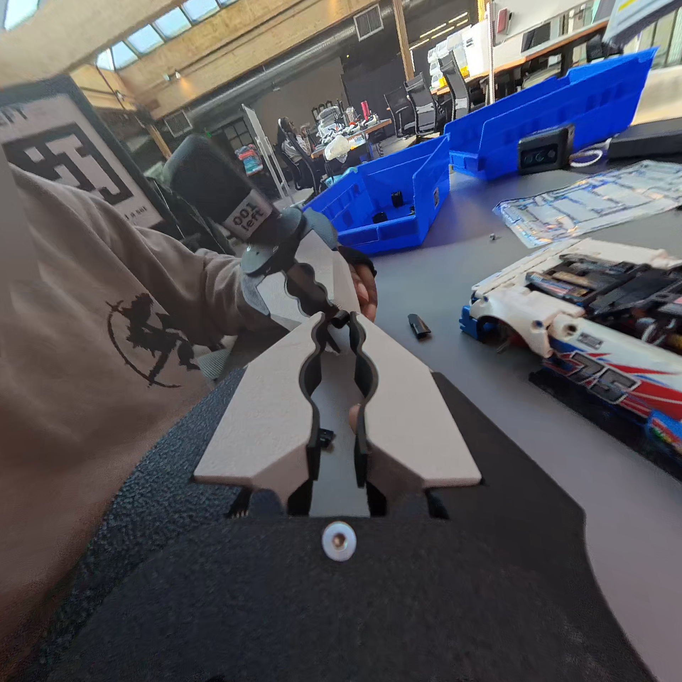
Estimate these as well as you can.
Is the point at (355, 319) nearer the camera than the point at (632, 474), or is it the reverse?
the point at (355, 319)

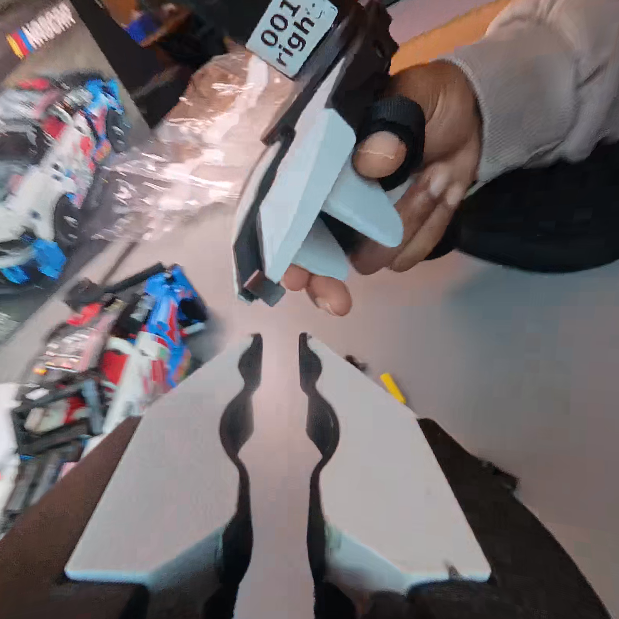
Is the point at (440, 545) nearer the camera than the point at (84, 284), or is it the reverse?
the point at (440, 545)

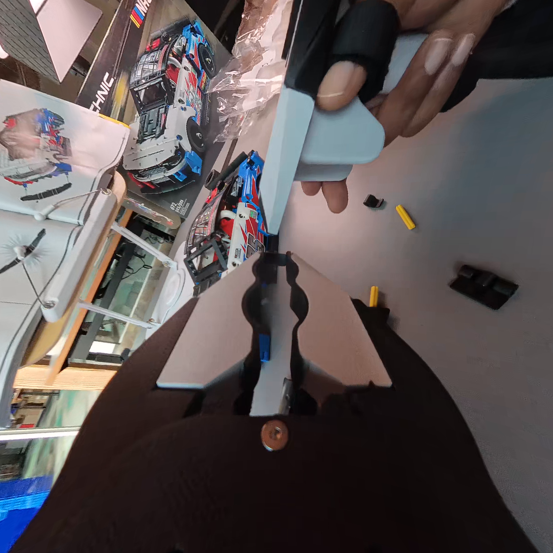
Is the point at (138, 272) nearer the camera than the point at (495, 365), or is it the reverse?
the point at (495, 365)

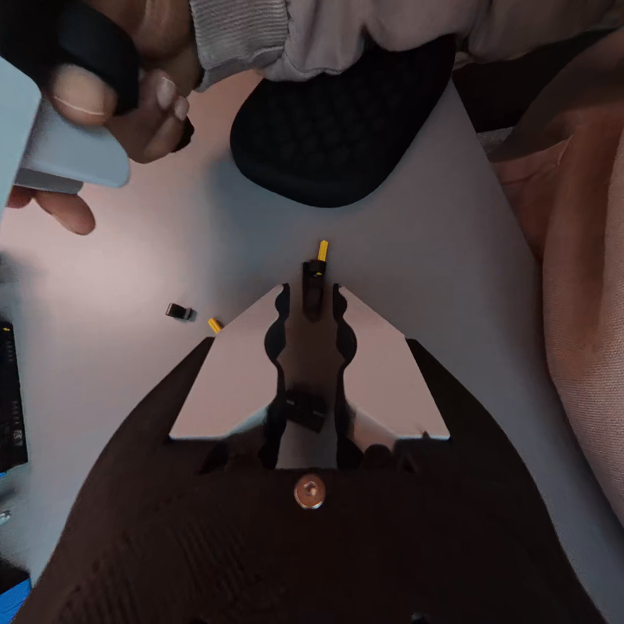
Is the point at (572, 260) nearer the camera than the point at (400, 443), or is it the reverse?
the point at (400, 443)

